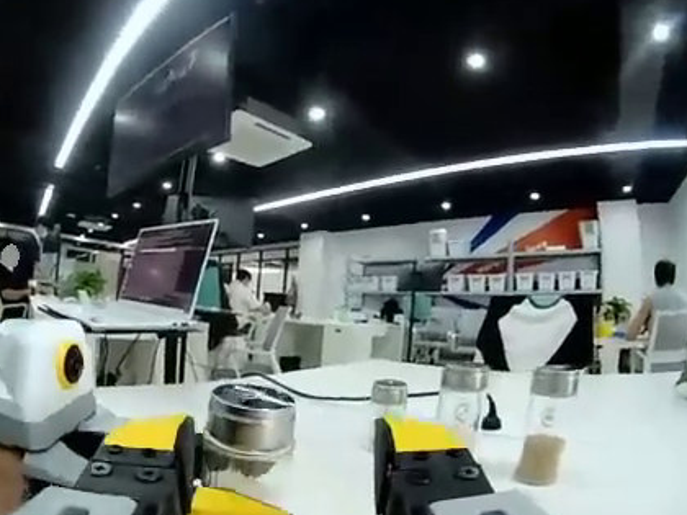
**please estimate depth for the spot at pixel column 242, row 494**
0.4 ft

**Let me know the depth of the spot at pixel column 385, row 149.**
13.1 ft

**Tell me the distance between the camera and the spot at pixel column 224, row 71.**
2.1 ft

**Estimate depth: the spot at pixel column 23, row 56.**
5.2 ft

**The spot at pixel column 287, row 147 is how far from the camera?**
11.0 ft

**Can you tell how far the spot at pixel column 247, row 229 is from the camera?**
6.9 ft

